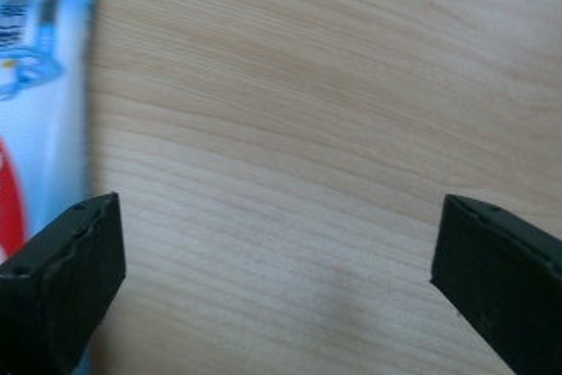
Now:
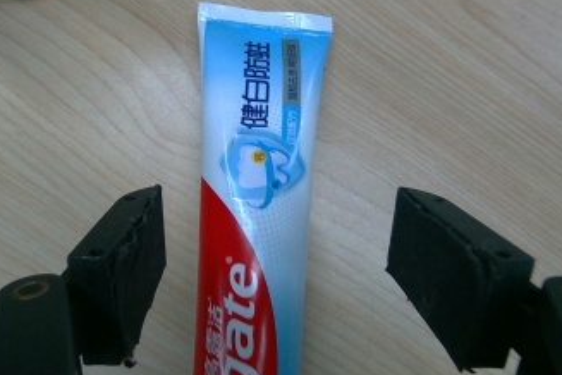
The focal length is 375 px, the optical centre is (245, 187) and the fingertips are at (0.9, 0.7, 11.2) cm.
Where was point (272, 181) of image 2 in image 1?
[20, 78]
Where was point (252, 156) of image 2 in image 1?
[0, 65]
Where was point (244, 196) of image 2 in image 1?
out of view
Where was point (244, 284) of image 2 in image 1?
out of view
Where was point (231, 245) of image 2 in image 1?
out of view
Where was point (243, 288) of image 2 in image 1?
out of view
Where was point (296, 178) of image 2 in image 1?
[52, 75]
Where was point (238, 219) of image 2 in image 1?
out of view
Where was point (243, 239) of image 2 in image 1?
out of view
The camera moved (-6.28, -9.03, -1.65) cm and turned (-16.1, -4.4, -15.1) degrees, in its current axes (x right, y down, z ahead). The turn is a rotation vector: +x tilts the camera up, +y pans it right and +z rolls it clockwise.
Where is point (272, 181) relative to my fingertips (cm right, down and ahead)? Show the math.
In image 1: (20, 78)
Lens distortion: small
Corrected for the turn = (20, 78) rotated by (16.1, 4.4, 15.1) degrees = (80, -102)
Parallax in y = -102 - 181 = -283 px
Pixels from centre = -102 - 187 = -289 px
Depth = (focal length * move down - pixels from centre * move ahead) / parallax = (375 * (-9.03) - (-289) * (-1.65)) / (-283) = (-3386.25 - 476.85) / (-283) = -3863.1 / (-283) = 13.7 cm
Right of the camera = (x - centre x) * depth / focal length = (272 - 245) * 13.7 / 375 = 1.0 cm
Down from the camera = (y - centre y) * depth / focal length = (181 - 187) * 13.7 / 375 = -0.2 cm
From the fingertips = (right, down, depth) - fingertips = (1.0, -0.2, 13.7) - (0.9, 0.7, 11.2) = (0.1, -0.9, 2.5) cm
Between the fingers? no
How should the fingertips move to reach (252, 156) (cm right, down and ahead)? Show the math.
In image 1: (0, 65)
Lens distortion: small
Corrected for the turn = (0, 65) rotated by (16.1, 4.4, 15.1) degrees = (61, -125)
Parallax in y = -125 - 156 = -281 px
Pixels from centre = -125 - 187 = -312 px
Depth = (focal length * move down - pixels from centre * move ahead) / parallax = (375 * (-9.03) - (-312) * (-1.65)) / (-281) = (-3386.25 - 514.8) / (-281) = -3901.05 / (-281) = 13.9 cm
Right of the camera = (x - centre x) * depth / focal length = (252 - 245) * 13.9 / 375 = 0.3 cm
Down from the camera = (y - centre y) * depth / focal length = (156 - 187) * 13.9 / 375 = -1.1 cm
From the fingertips = (right, down, depth) - fingertips = (0.3, -1.1, 13.9) - (0.9, 0.7, 11.2) = (-0.6, -1.8, 2.7) cm
Between the fingers? no
